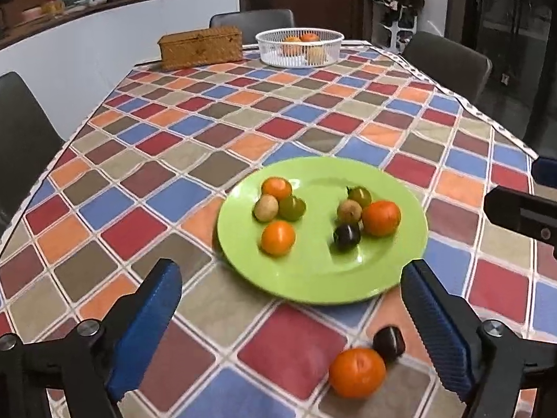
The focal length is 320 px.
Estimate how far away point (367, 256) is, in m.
0.304
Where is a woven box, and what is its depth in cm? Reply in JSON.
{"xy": [201, 46], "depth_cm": 88.4}
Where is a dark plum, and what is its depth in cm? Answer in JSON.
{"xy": [346, 236], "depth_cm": 30.3}
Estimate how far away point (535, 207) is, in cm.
10.8
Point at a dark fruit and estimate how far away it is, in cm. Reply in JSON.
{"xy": [389, 342], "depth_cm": 21.2}
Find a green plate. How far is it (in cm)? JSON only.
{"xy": [326, 277], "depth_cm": 28.1}
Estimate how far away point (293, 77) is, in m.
0.786
